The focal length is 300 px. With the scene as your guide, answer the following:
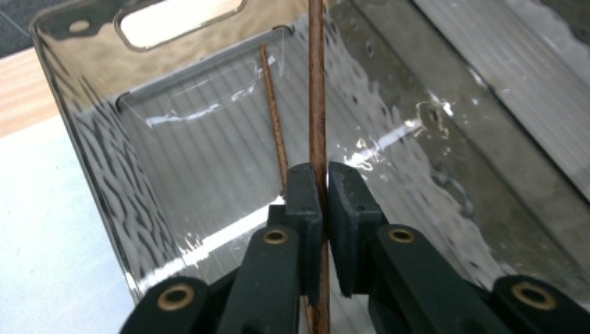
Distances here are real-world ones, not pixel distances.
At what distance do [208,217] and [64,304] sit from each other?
0.095m

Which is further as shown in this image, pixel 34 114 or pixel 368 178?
pixel 34 114

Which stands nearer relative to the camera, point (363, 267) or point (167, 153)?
point (363, 267)

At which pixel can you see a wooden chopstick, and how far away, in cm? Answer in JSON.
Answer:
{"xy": [317, 105], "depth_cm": 10.0}

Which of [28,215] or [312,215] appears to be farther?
[28,215]

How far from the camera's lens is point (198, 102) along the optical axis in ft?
0.735

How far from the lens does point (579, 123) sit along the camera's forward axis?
8.79 inches

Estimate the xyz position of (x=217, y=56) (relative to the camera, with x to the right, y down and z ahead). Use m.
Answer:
(-0.061, -0.088, 0.237)

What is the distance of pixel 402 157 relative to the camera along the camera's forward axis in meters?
0.192

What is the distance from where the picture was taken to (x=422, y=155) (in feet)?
0.562

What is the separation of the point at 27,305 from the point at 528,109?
35.9 centimetres

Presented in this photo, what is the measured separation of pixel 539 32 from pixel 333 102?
0.190m

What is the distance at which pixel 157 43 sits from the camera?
0.204 metres

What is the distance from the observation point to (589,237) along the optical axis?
0.124 metres

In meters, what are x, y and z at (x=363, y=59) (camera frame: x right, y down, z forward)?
(0.040, -0.063, 0.176)

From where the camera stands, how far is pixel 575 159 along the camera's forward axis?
0.213 meters

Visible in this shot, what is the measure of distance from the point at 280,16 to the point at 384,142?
13.1 centimetres

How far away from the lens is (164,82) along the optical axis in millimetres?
228
